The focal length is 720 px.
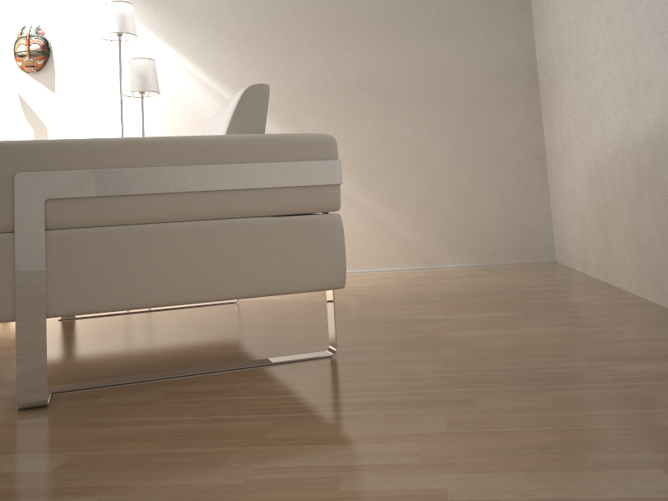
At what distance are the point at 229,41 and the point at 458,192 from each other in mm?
1751

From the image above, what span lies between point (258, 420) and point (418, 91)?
332 centimetres

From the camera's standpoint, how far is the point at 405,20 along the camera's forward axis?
4.37 meters

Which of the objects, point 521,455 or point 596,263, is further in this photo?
point 596,263

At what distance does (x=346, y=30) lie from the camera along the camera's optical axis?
174 inches

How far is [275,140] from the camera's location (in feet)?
5.75

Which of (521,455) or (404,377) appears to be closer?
(521,455)

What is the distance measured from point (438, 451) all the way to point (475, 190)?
335 centimetres

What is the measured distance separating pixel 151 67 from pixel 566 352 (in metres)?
2.97

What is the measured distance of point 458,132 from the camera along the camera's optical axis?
4.37 m

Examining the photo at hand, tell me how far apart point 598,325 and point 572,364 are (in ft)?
1.70

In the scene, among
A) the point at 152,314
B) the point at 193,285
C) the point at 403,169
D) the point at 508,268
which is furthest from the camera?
the point at 403,169

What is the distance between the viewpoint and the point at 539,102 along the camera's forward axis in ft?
14.1

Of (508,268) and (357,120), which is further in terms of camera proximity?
(357,120)

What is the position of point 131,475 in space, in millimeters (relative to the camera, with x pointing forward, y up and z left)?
(1160, -333, 305)

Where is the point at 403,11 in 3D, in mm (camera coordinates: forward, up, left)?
(4370, 1499, -440)

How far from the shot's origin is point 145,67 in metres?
3.94

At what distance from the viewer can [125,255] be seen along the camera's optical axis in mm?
1654

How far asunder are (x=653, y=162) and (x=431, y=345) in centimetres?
99

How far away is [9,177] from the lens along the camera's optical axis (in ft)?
5.16

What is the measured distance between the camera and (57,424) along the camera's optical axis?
148cm

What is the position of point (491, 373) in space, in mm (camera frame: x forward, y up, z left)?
(1658, -265, -348)

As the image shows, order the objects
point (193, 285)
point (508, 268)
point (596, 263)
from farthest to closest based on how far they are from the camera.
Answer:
point (508, 268), point (596, 263), point (193, 285)
